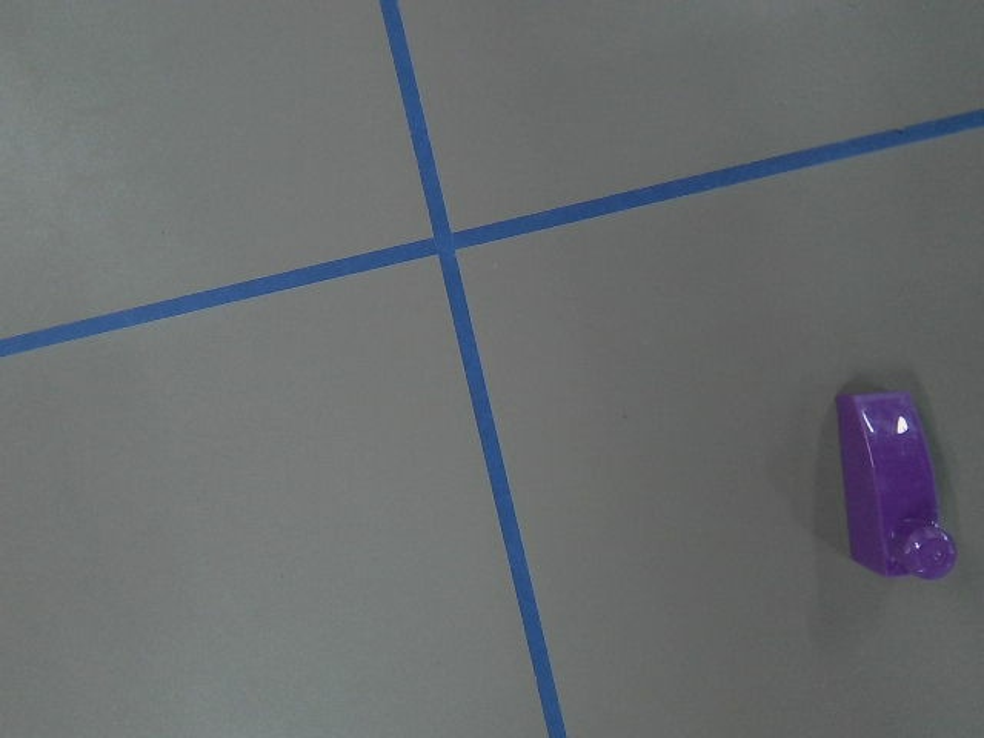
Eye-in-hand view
Q: What's the physical length of the purple block in centimetres?
A: 9.4 cm
Q: The purple block — depth in centimetres?
A: 36.5 cm
